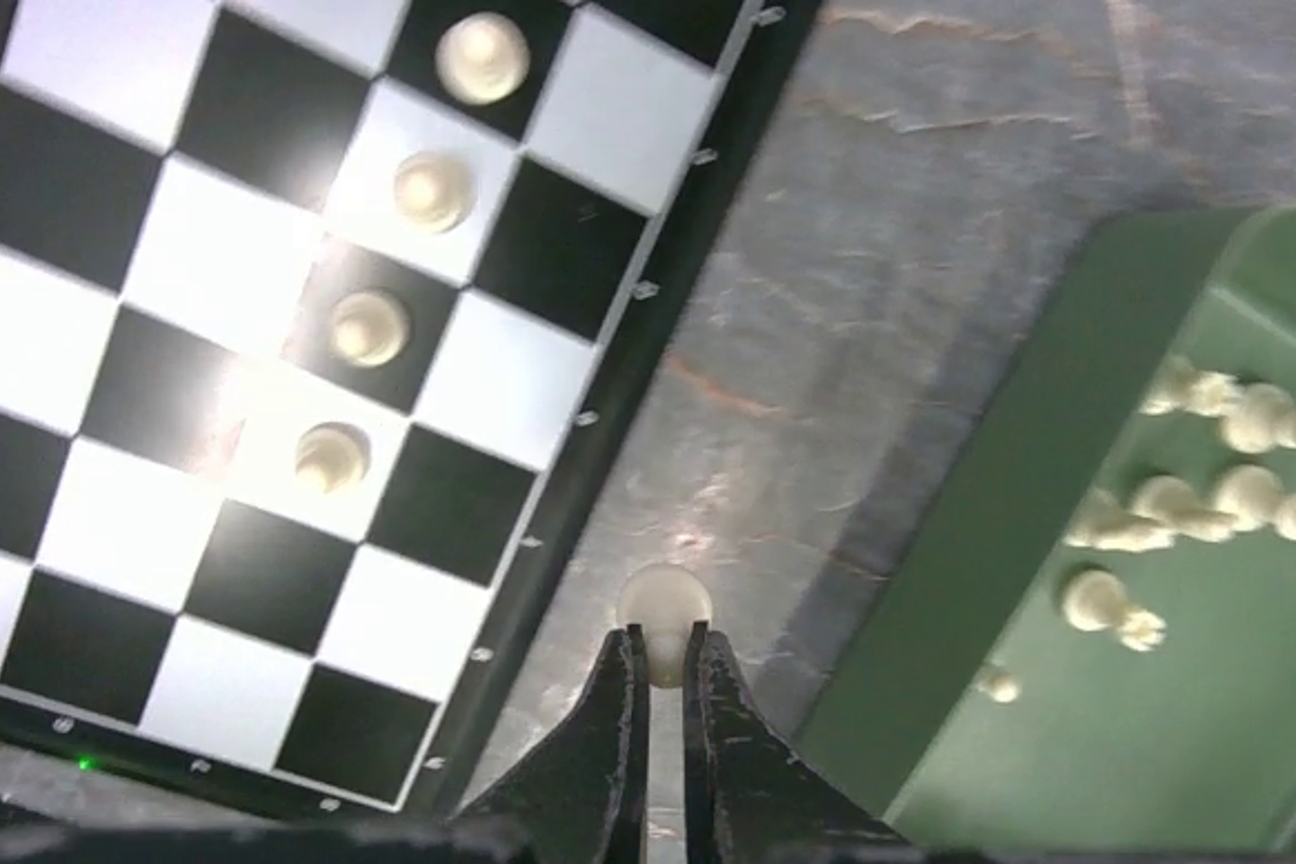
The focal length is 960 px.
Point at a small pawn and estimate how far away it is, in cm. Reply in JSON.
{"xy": [1168, 500], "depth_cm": 26.4}
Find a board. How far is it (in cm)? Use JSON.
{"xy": [61, 189], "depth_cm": 19.1}
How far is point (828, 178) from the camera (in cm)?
23.3
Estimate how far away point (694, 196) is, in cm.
21.2
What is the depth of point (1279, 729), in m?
0.306
